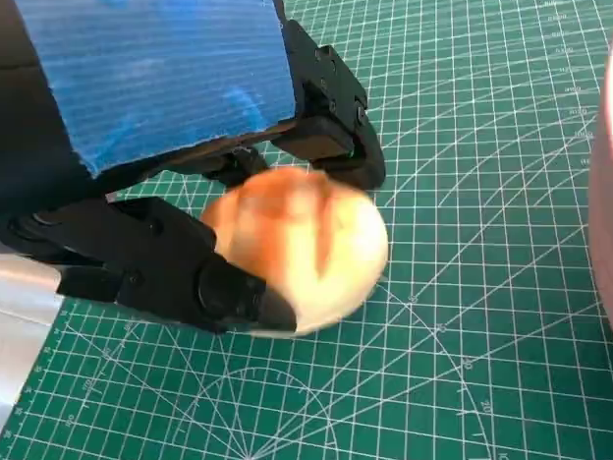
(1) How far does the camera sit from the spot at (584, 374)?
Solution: ~13.4 cm
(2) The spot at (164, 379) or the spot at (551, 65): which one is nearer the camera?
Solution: The spot at (164, 379)
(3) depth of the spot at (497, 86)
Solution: ~21.2 cm
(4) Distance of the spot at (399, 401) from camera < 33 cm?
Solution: Yes
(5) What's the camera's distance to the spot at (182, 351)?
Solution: ~17.5 cm
